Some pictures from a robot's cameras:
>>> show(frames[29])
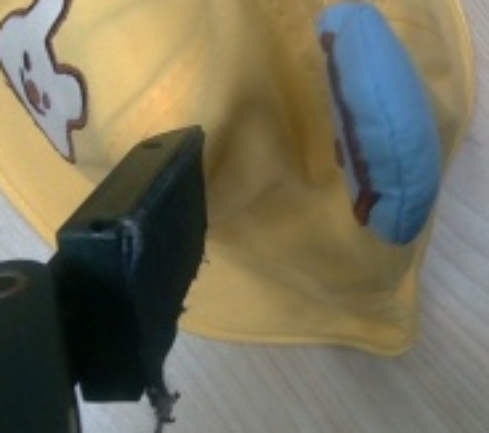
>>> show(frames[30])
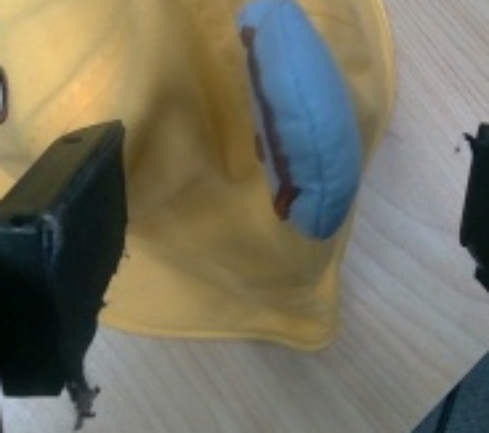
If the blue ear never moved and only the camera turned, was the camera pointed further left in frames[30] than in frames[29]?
no
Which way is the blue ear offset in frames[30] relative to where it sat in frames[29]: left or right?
left
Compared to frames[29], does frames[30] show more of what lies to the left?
no
